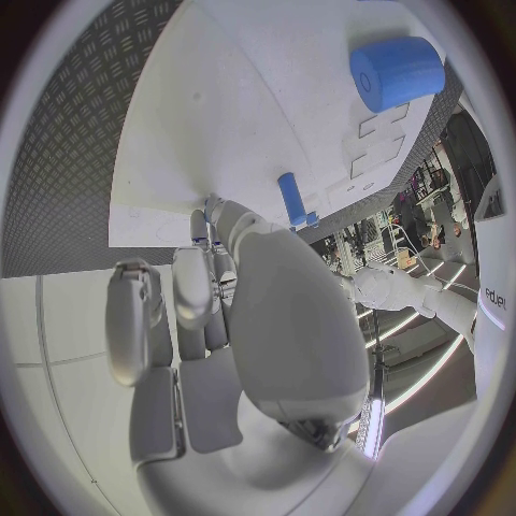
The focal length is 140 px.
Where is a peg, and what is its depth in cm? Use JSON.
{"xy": [291, 198], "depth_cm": 12.2}
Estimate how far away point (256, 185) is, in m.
0.133
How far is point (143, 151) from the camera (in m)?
0.061
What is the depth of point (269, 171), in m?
0.119
